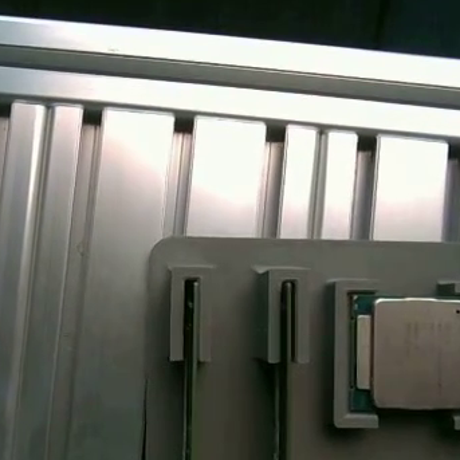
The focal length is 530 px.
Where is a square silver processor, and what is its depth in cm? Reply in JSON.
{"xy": [421, 342], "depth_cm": 20.3}
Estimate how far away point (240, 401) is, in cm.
21.6
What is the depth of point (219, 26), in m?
1.109
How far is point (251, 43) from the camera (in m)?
0.231
